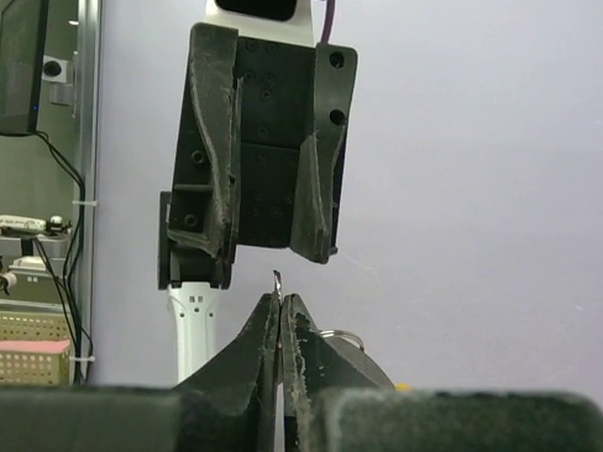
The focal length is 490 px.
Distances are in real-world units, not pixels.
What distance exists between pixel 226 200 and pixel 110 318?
709 mm

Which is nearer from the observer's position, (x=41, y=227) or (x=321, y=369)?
(x=321, y=369)

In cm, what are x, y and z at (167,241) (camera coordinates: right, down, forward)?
(-16.6, 1.9, 59.4)

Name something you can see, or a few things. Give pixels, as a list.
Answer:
- keyring (277, 284)

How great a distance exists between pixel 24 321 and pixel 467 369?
38.27 inches

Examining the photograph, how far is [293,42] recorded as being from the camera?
0.811 ft

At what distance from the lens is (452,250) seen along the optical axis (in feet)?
2.640

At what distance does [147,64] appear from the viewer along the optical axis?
0.745 meters

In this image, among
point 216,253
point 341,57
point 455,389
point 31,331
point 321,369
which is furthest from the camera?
point 31,331

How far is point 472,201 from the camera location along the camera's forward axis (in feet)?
2.612

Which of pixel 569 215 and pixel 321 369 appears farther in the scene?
pixel 569 215

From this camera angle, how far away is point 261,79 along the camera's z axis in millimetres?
239

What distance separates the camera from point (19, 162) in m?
2.276

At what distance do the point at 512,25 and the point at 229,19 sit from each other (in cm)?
66.7

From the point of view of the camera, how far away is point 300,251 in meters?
0.196

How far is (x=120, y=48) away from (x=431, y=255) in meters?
0.592

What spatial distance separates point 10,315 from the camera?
1.102 meters

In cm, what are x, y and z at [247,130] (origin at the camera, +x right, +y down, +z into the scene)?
(-2.6, -4.7, 23.8)
